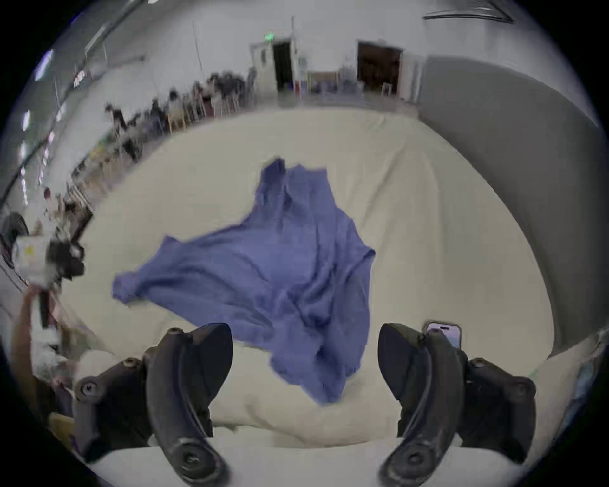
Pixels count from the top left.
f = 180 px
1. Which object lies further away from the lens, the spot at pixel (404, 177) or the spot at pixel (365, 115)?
the spot at pixel (365, 115)
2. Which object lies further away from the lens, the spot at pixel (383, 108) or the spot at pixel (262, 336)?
the spot at pixel (383, 108)
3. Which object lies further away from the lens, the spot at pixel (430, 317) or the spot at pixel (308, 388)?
the spot at pixel (430, 317)
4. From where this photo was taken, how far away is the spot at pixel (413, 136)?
approximately 68.2 centimetres
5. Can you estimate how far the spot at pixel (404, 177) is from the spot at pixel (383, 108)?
approximately 476.7 centimetres
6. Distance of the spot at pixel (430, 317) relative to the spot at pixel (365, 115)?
approximately 117.4 centimetres
